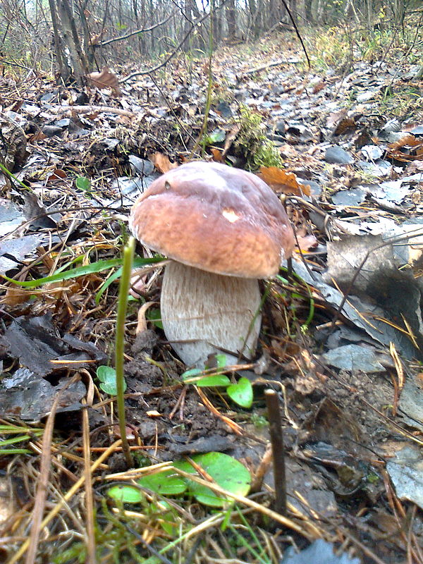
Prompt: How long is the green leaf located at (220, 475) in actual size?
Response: Around 4 cm.

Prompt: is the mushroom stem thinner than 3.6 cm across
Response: Nope.

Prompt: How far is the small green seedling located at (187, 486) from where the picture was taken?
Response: Around 22 cm.

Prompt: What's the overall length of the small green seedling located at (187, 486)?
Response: Around 7 cm.

